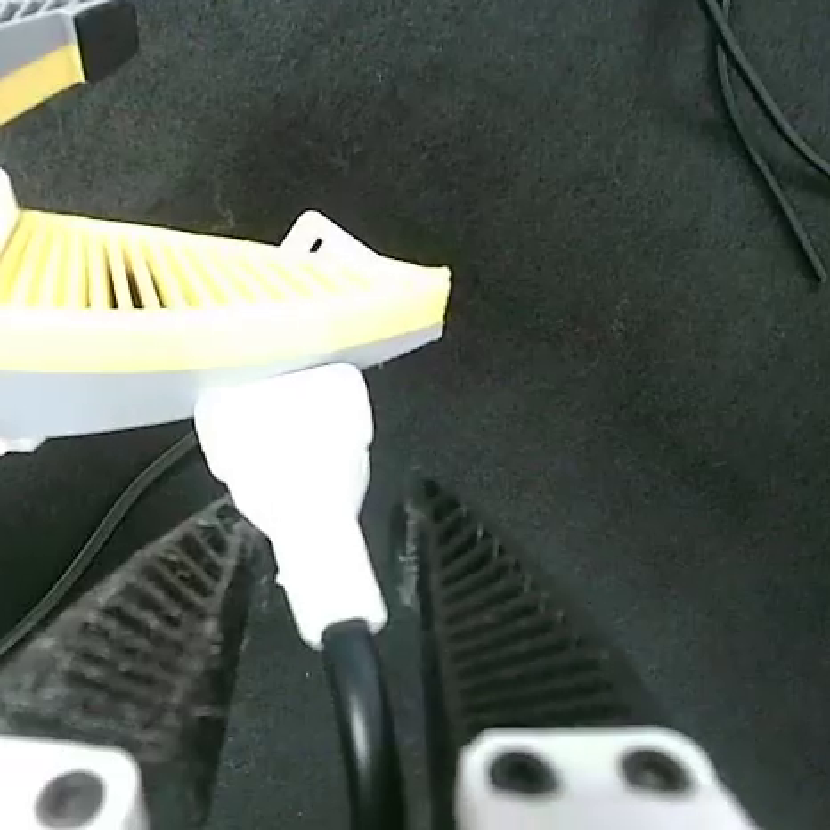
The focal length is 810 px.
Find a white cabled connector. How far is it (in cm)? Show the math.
Position in the image: (287, 439)
Endpoints: (275, 379), (328, 626)
Size in the image = √((328 - 275)² + (626 - 379)²) = 253 px
True size ≈ 3.5 cm
Distance from the camera = focal length · true size / size in the image = 810 · 3.5 / 253 = 11.2 cm
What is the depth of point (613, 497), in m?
0.270
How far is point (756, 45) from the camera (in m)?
0.252
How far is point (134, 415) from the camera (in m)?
0.111
